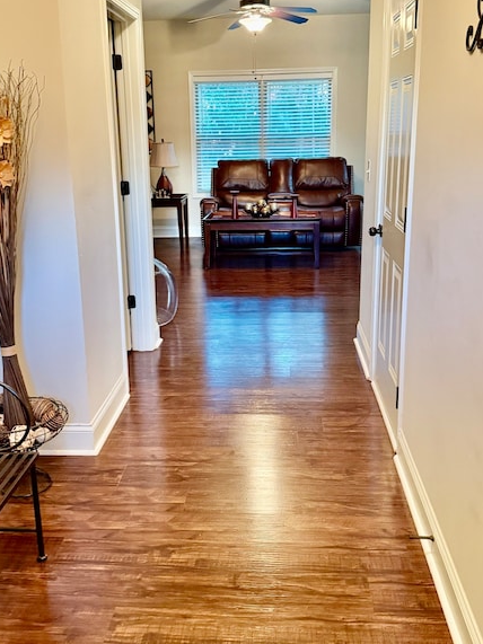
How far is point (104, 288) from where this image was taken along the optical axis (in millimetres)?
3174

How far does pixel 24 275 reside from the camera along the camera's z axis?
2746 mm

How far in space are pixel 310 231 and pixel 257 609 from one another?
5745 millimetres

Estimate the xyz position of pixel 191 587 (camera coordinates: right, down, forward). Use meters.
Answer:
(-0.17, 0.88, 2.12)

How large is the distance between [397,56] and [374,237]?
3.49 ft

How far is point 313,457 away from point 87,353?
3.79 feet

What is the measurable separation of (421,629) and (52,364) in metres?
1.84

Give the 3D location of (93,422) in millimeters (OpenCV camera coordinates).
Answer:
(-711, 478, 2983)

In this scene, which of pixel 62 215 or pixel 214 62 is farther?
pixel 214 62

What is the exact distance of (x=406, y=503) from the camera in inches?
101

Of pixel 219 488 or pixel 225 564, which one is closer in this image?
pixel 225 564

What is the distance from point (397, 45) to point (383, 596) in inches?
96.0

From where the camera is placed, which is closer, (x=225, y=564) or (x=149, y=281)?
(x=225, y=564)

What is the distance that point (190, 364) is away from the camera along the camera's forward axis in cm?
413

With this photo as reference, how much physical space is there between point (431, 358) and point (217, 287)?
4017mm

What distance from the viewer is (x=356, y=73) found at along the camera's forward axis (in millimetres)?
8070

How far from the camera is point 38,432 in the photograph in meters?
2.66

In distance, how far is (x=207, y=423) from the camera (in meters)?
3.30

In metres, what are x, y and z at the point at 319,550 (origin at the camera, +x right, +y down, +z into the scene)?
(0.28, 0.82, 2.29)

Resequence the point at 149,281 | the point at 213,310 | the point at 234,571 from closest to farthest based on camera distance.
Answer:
the point at 234,571 < the point at 149,281 < the point at 213,310

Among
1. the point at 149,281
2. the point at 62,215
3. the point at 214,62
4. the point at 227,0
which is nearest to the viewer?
the point at 62,215

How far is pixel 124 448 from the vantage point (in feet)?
10.0

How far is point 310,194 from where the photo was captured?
780 centimetres
